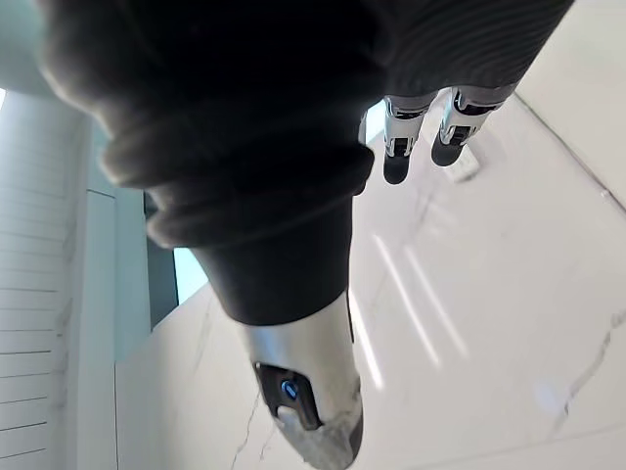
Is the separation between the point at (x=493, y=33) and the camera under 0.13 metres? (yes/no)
yes

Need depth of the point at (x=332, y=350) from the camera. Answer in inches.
2.8 inches

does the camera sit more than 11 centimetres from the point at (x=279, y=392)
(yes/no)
no

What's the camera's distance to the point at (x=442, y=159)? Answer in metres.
0.184 metres

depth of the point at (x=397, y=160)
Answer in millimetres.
193 millimetres

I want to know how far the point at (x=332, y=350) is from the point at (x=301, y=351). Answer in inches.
0.3 inches

